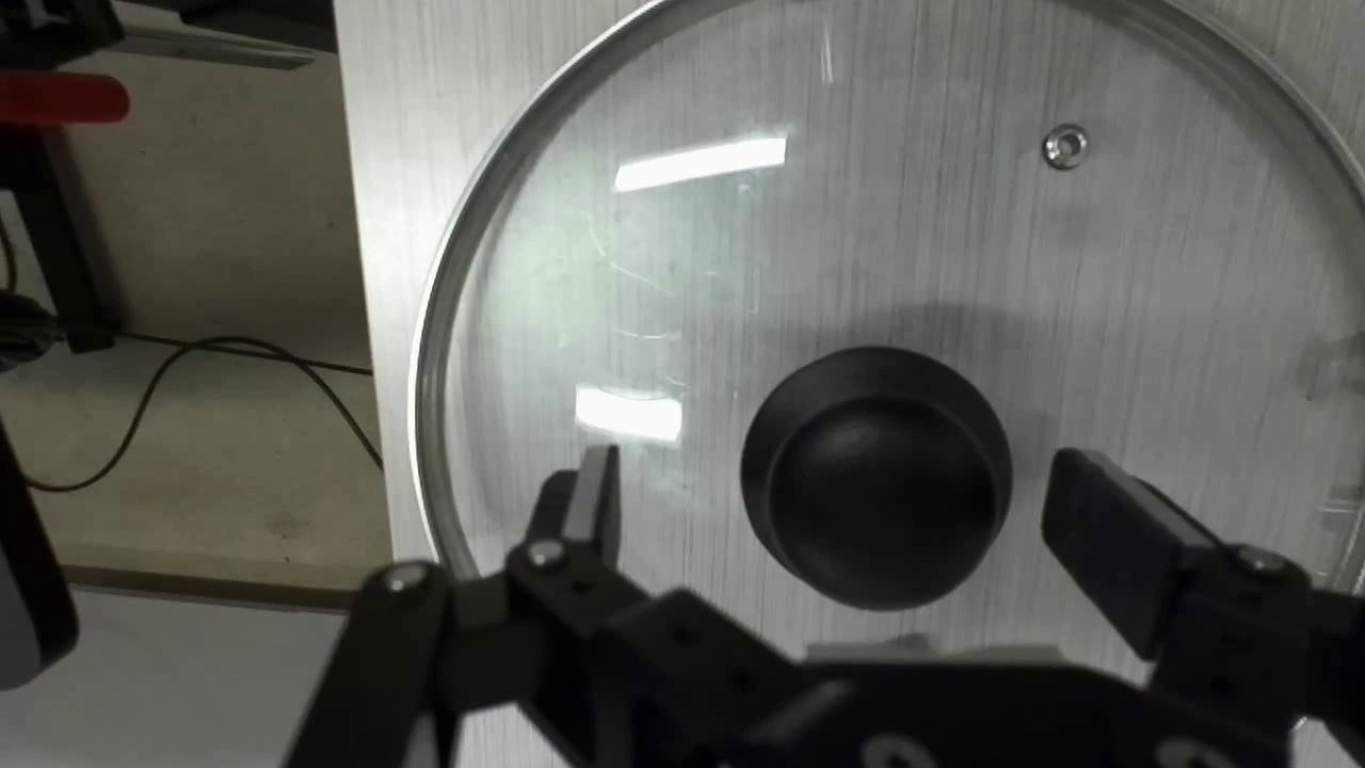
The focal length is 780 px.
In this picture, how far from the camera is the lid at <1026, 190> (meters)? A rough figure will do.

0.19

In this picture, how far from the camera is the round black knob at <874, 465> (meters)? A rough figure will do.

0.15

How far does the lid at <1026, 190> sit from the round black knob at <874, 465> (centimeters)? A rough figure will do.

9

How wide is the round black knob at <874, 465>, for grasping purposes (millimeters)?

53

